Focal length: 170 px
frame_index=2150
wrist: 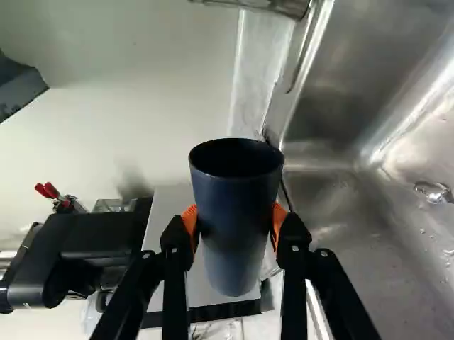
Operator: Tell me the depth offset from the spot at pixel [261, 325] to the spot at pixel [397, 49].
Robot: -365 mm
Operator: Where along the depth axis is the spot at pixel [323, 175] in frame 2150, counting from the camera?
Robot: 363 mm
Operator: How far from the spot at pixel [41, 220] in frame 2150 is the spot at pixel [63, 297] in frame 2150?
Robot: 517 mm
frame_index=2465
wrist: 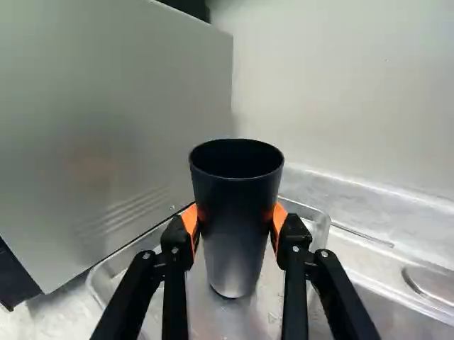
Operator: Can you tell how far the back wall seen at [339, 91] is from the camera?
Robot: 298 mm
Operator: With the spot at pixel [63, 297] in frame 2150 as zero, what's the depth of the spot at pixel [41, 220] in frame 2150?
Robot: 297 mm
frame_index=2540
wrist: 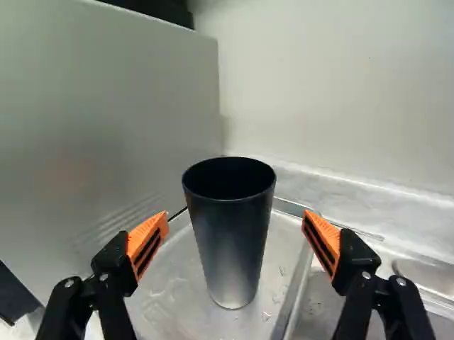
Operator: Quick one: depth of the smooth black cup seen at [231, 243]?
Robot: 146 mm
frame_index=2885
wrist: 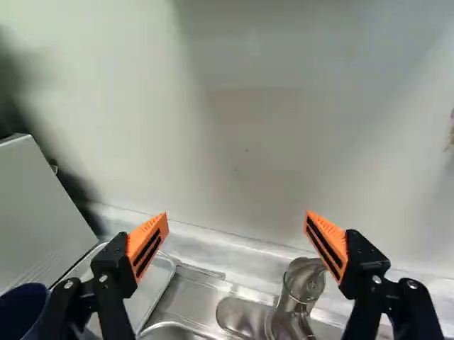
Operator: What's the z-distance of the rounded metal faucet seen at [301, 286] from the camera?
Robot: 208 mm
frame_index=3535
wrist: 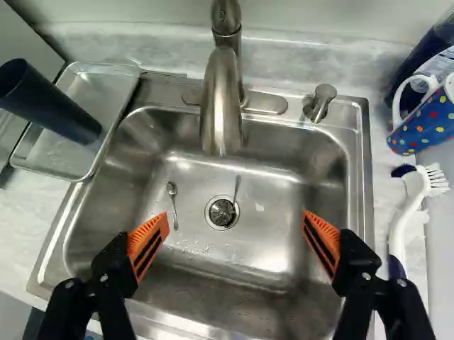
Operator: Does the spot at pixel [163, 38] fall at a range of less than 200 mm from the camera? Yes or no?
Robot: no
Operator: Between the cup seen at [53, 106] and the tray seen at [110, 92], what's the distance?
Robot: 175 mm
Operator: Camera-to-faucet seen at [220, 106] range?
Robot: 172 mm
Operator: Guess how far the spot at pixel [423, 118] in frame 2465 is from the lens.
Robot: 251 mm
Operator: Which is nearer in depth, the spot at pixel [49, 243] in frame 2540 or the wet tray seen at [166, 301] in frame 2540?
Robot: the spot at pixel [49, 243] in frame 2540
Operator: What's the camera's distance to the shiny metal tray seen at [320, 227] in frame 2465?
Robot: 314 mm
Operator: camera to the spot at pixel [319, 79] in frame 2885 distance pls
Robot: 191 mm
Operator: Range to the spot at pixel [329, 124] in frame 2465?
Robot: 324 mm
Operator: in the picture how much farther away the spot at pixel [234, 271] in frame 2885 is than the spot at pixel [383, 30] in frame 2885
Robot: 235 mm
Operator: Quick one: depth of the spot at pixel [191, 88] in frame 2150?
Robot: 416 mm
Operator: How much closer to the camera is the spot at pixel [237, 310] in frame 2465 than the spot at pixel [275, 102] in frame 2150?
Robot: 185 mm
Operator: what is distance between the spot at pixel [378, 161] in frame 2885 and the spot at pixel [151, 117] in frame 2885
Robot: 341 mm
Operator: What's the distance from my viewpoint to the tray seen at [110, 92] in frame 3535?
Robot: 446 mm
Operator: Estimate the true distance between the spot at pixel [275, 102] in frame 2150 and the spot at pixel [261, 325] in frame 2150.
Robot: 735 mm
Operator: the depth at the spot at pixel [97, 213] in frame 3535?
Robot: 404 mm
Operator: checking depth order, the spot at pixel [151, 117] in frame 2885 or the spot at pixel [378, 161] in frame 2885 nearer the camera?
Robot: the spot at pixel [378, 161] in frame 2885
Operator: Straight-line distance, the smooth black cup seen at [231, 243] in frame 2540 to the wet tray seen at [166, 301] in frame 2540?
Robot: 149 mm
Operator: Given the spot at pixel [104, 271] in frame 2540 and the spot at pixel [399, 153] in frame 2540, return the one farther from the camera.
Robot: the spot at pixel [399, 153] in frame 2540
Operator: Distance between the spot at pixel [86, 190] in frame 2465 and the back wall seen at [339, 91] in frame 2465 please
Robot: 403 mm
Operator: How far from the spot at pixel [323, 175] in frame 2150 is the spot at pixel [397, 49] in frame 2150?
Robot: 229 mm
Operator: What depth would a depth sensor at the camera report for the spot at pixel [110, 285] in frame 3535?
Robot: 100 mm
